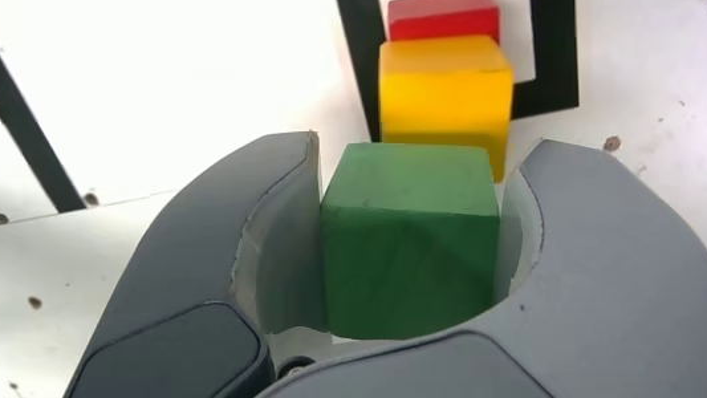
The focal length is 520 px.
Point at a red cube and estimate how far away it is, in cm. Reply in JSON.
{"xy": [442, 13], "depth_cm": 19.1}
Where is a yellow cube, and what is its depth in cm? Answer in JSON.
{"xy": [445, 102], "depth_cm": 16.1}
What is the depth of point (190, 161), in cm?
27.6
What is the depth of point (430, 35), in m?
0.193
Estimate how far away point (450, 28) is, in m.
0.191
